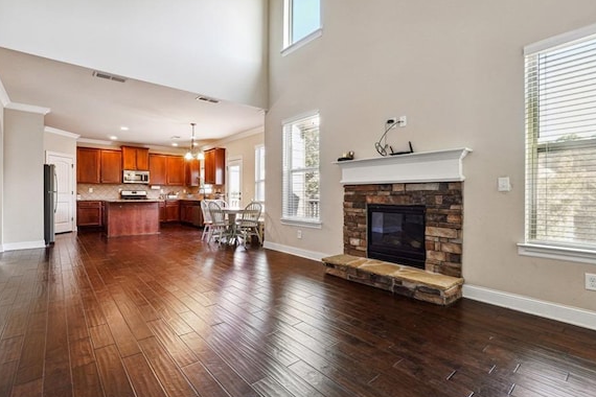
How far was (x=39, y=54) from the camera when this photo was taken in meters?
3.30

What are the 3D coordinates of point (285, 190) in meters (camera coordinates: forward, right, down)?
(5.22, -0.23, -0.15)

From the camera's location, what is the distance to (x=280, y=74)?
525 cm

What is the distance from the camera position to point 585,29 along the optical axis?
2310mm

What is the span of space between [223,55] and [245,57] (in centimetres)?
47

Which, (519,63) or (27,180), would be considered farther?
(27,180)

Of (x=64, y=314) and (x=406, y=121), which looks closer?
(x=64, y=314)

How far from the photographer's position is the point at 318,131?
459 centimetres

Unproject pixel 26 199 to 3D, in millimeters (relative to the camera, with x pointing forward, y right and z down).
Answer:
(5267, -5212, 7)

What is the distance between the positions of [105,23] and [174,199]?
688 cm

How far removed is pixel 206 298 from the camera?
2.81m

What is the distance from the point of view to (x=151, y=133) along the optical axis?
7.57 m

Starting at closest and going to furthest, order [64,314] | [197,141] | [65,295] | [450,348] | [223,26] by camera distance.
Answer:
[450,348], [64,314], [65,295], [223,26], [197,141]

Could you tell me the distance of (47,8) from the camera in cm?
333

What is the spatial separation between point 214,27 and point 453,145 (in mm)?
4312

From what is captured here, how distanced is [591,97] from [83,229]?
1075cm

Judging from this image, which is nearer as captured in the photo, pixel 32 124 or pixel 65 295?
pixel 65 295

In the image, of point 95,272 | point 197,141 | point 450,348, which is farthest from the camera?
point 197,141

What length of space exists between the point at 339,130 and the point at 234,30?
2.86m

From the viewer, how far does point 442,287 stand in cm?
267

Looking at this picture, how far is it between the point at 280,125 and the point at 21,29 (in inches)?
143

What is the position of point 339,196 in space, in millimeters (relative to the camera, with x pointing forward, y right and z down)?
(4227, 604, -26)

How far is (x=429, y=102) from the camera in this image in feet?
10.5
